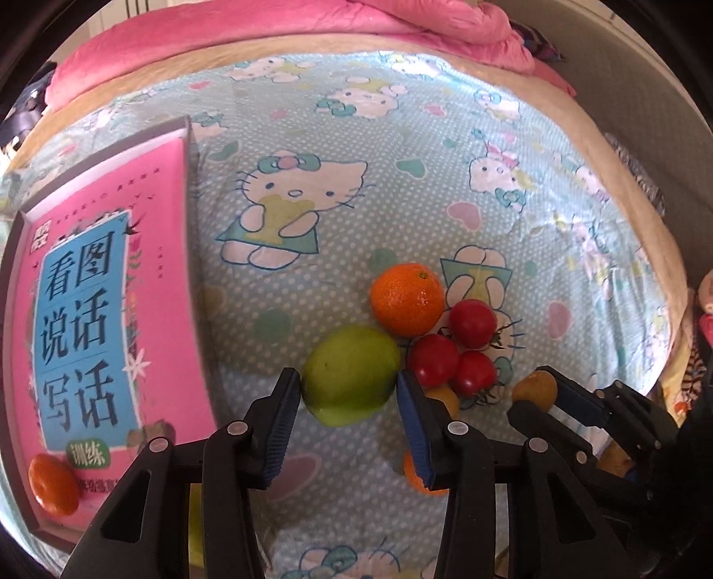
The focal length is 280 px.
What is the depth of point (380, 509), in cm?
12.1
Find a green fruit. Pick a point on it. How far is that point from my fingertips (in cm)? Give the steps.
Where the fingertips would meet: pixel (350, 376), depth ≈ 13.1 cm
Green fruit: pixel (350, 370), depth ≈ 11.6 cm
Forward = object depth - fingertip depth = 11.6 - 13.1 = -1.5 cm
Right of the fingertips ≈ 0.0 cm
Down from the fingertips ≈ -0.7 cm
Distance = sqrt(forward^2 + right^2 + down^2) = sqrt((-1.5)^2 + 0.0^2 + (-0.7)^2) = 1.7 cm
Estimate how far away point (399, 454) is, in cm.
13.7
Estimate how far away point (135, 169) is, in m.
0.158
